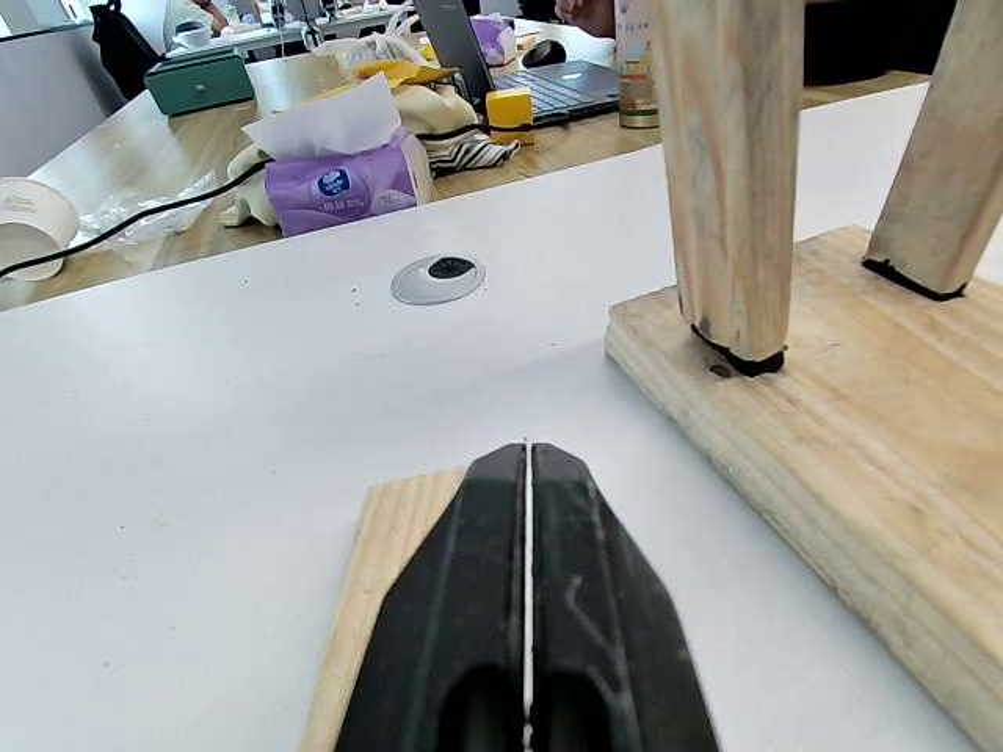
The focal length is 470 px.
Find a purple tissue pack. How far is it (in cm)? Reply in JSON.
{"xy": [325, 191], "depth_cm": 37.3}
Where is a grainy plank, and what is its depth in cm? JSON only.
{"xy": [865, 450], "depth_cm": 14.1}
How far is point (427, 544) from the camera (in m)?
0.067
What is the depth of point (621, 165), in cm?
39.6
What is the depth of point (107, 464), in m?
0.209
